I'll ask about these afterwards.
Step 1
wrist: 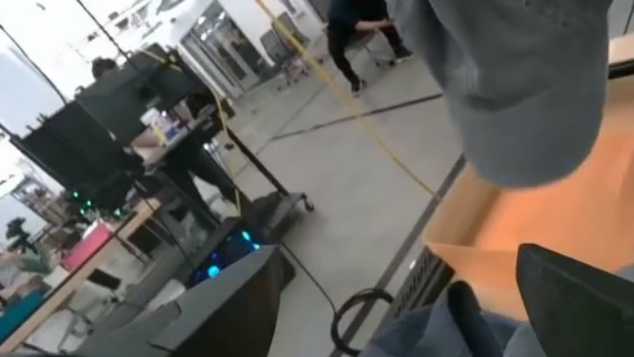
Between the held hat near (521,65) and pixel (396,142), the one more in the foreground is the held hat near (521,65).
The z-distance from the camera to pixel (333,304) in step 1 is 2.05 metres.
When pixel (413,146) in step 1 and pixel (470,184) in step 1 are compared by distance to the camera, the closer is pixel (470,184) in step 1.
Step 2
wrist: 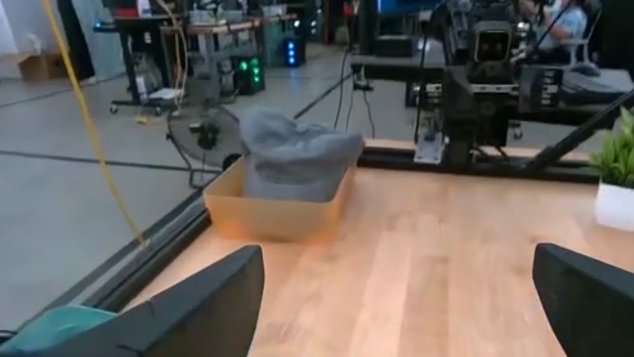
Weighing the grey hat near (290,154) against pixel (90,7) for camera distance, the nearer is the grey hat near (290,154).
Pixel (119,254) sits 2.17 metres from the camera.
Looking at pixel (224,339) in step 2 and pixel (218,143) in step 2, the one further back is pixel (218,143) in step 2.
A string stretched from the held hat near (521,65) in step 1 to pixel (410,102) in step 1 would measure 3.28 metres.
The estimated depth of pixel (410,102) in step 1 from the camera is 3.43 metres.
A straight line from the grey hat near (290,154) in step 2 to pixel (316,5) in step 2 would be 5.91 metres long.
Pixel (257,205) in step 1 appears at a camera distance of 3.01 metres.
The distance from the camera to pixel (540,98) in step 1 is 0.26 metres.
